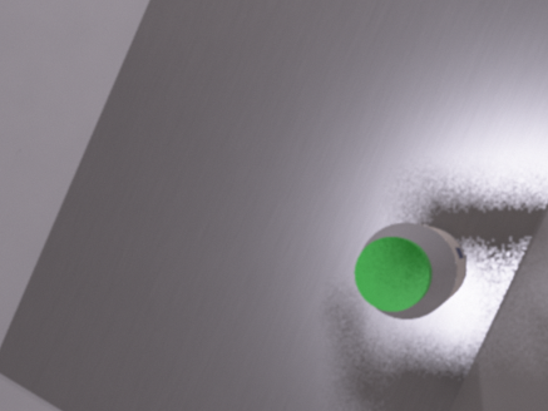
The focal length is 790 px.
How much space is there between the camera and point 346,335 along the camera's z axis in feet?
1.514

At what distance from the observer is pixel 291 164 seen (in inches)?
18.77

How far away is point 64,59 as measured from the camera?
1.737 feet

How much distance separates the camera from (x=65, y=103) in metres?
0.527

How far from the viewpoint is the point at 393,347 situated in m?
0.453

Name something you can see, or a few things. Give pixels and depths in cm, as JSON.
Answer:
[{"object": "bottle", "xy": [409, 271], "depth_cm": 31.3}]

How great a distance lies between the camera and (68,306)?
516 millimetres
